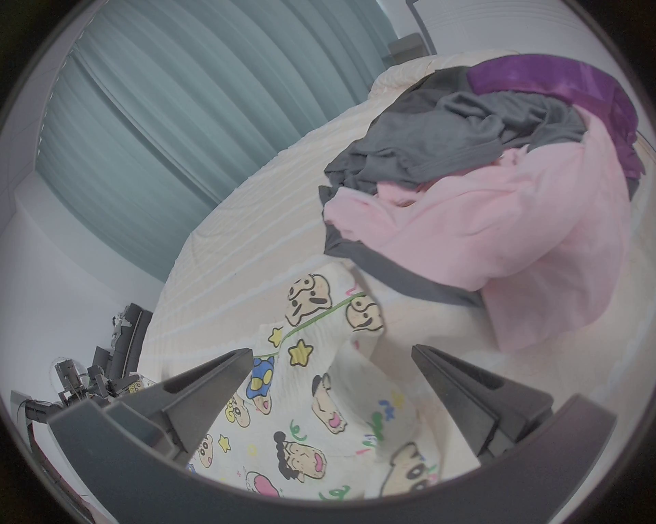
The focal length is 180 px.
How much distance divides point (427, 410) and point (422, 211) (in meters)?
0.14

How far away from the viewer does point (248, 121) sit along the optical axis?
888 millimetres

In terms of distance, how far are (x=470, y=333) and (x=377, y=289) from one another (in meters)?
0.08

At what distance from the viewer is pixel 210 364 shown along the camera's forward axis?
0.202ft

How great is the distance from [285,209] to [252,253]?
0.11 m

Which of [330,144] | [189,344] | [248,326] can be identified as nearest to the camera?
[248,326]

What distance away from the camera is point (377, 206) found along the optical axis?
0.521ft

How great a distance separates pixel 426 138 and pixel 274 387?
0.838 feet

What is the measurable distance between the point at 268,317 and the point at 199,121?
4.530ft

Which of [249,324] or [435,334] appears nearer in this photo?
[435,334]

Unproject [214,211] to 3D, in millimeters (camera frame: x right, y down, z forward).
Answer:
(-712, -320, 976)

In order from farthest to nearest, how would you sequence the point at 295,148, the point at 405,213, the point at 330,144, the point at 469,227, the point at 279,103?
the point at 279,103 > the point at 295,148 > the point at 330,144 > the point at 405,213 > the point at 469,227

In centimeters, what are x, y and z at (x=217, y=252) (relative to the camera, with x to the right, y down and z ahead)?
(-32.1, -2.9, 46.9)

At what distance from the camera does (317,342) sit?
5.33 inches

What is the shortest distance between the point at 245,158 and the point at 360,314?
1.33 metres

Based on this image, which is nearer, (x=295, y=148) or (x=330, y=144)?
(x=330, y=144)

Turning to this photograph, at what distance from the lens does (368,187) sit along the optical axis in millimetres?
201

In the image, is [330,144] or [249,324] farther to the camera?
[330,144]

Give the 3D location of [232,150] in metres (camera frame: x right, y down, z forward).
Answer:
(-0.647, -0.763, 0.993)

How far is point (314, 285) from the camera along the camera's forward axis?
15.7 centimetres

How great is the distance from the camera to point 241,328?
22.7 cm

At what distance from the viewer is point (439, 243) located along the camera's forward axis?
107mm

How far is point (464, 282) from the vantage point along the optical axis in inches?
3.78
